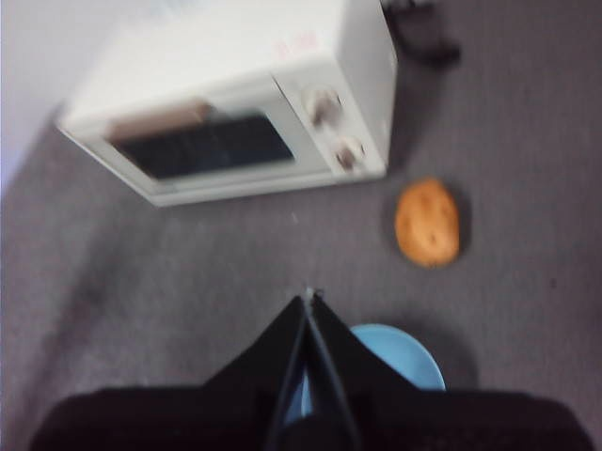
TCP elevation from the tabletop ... 29.7 cm.
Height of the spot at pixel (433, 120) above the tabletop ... 0.0 cm.
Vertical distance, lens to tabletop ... 41.3 cm.
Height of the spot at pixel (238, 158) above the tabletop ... 8.4 cm.
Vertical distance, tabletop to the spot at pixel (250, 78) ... 19.7 cm.
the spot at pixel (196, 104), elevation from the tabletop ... 19.0 cm.
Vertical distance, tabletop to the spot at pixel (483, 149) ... 0.0 cm.
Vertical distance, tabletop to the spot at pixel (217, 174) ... 5.7 cm.
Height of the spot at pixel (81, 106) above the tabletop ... 20.1 cm.
